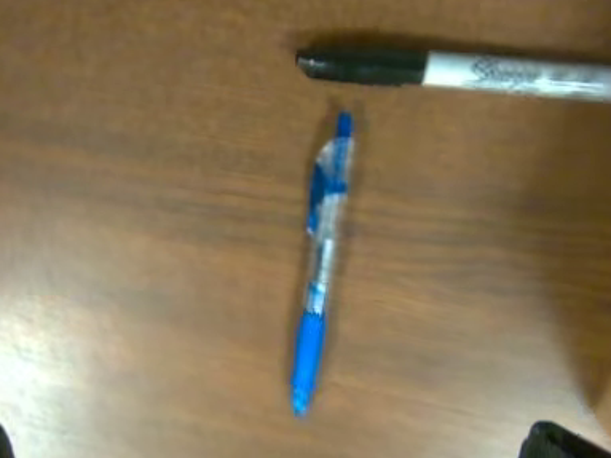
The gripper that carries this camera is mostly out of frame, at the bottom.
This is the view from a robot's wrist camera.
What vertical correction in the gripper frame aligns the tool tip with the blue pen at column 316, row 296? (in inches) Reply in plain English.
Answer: Move 1.8 inches down.
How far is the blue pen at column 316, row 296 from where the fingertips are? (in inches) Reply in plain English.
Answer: I estimate 5.7 inches.
